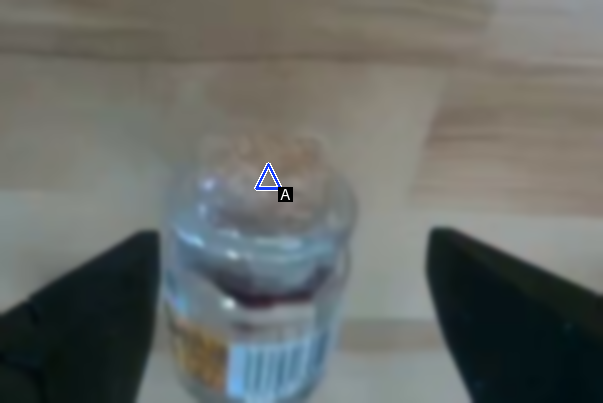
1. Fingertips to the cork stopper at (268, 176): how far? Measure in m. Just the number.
0.018
